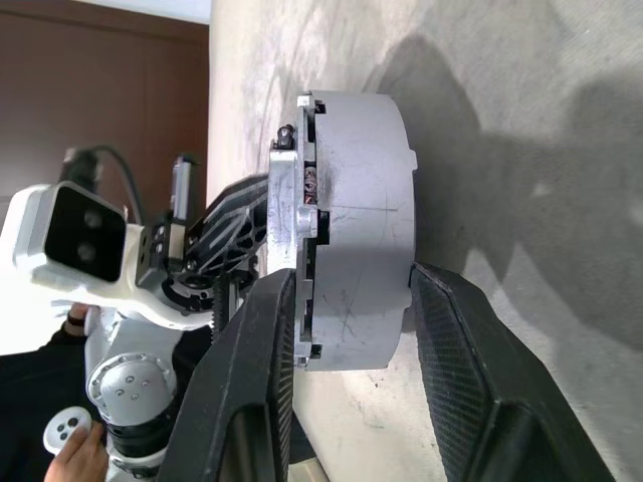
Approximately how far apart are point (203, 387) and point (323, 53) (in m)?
0.219

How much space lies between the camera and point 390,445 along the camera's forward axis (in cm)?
17.5

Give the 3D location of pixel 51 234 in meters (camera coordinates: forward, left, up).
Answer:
(0.166, 0.112, 0.002)

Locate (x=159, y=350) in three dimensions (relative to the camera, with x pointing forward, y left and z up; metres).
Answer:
(0.283, 0.113, -0.080)

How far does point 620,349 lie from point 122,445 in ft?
1.069

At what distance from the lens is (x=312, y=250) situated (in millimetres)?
100

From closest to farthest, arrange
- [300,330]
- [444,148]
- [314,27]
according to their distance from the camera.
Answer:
[300,330] → [444,148] → [314,27]

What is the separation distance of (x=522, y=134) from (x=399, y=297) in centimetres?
5.4

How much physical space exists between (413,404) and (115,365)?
0.687 feet

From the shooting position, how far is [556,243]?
96mm

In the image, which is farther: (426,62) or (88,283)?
(88,283)

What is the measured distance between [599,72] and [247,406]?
9.8 centimetres

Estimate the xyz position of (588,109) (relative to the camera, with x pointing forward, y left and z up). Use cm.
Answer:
(8.8, -6.1, 2.9)

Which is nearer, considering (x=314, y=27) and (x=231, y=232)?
(x=231, y=232)

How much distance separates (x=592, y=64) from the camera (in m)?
0.086

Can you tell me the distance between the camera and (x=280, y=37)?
12.13 inches

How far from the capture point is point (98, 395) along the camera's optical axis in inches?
10.68

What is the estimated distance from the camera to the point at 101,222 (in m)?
0.191

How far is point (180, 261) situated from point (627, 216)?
169 mm

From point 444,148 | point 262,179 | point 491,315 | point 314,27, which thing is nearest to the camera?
point 491,315

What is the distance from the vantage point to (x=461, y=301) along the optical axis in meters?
0.075

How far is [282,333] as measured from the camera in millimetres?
71

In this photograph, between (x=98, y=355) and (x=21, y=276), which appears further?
(x=98, y=355)
